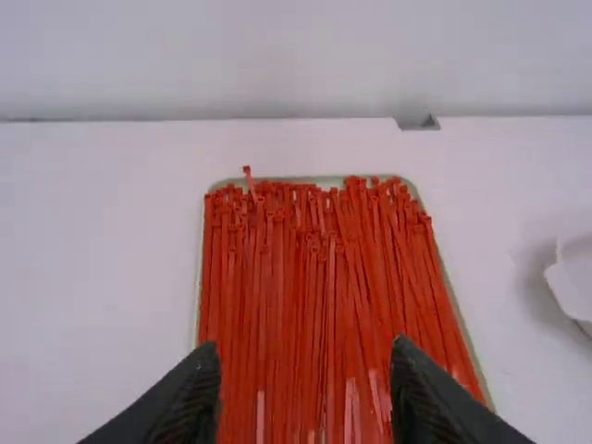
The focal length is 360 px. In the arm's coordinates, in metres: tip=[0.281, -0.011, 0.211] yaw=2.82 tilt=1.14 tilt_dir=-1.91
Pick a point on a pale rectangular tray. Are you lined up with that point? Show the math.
Pale rectangular tray: pixel (197, 304)
Spot straight below the gripper: below the image
Offset right in the image ≈ -0.095 m
Offset up in the image ≈ 0.131 m
Image right, in the arm's axes = (cos(yaw), sin(yaw)) = (cos(2.82), sin(2.82)) = (-0.949, 0.316)
Image up, in the arm's axes = (-sin(yaw), cos(yaw)) = (-0.316, -0.949)
Move = offset right × image right + offset up × image up = -0.095 × (-0.949, 0.316) + 0.131 × (-0.316, -0.949) = (0.049, -0.154) m
Goal = tip + move = (0.281, -0.011) + (0.049, -0.154) = (0.330, -0.165) m
Length of the move = √(0.049² + (-0.154)²) = 0.162 m
Lined up (within 0.02 m)? 0.162 ≥ 0.02, so no
